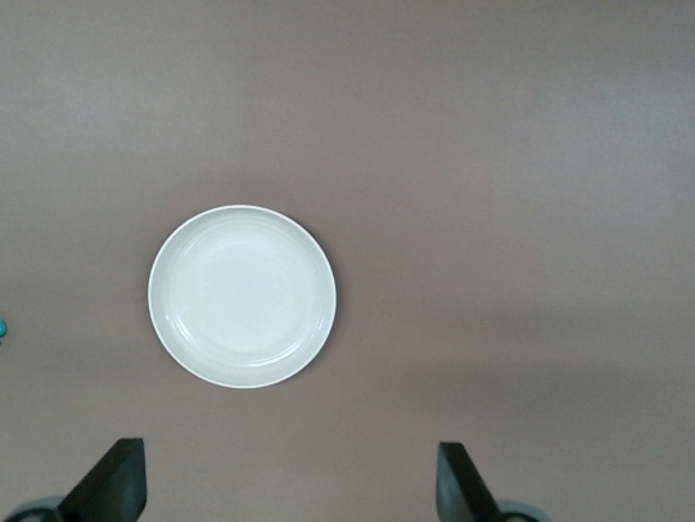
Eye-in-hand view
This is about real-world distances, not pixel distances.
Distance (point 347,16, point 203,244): 0.279 m
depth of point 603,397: 0.579 m
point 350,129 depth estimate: 0.524 m
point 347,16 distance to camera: 0.508 m
